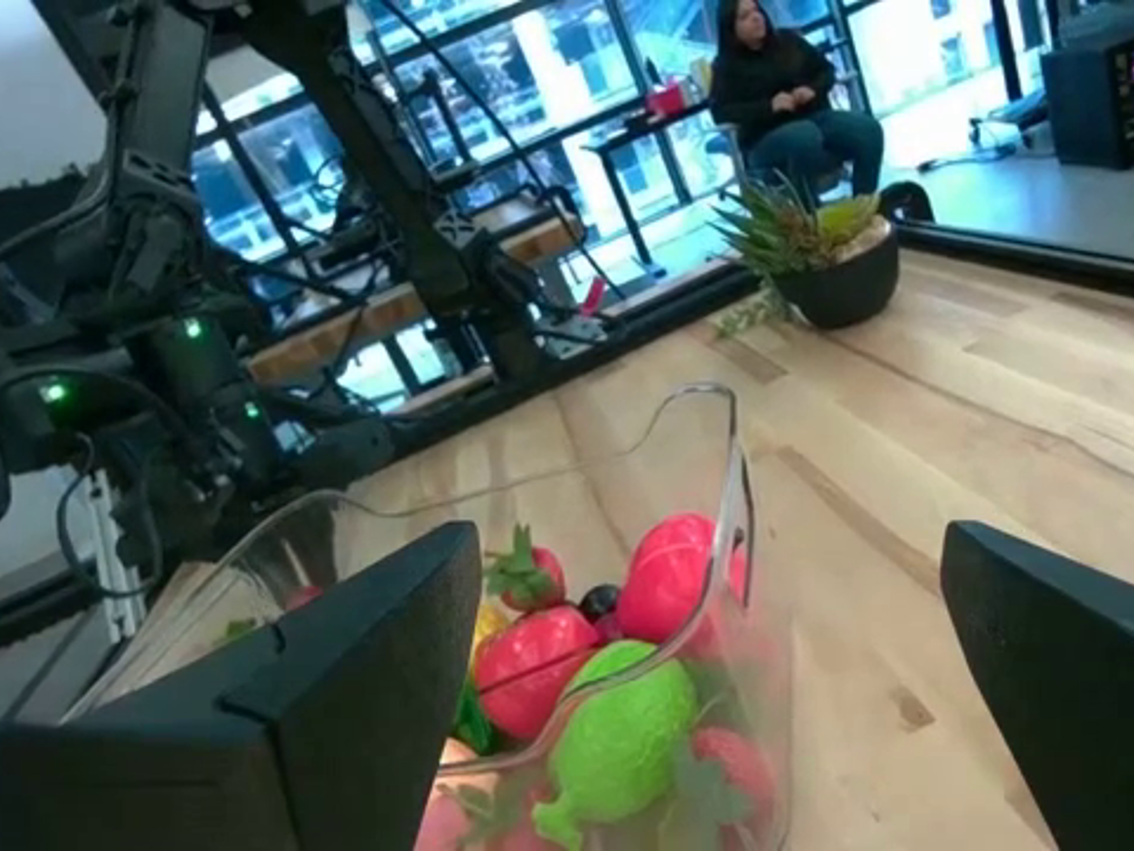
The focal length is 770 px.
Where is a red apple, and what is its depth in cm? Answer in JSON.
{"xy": [535, 653], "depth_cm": 30.1}
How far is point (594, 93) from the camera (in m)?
3.630
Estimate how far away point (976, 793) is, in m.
0.239
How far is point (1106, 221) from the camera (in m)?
2.725
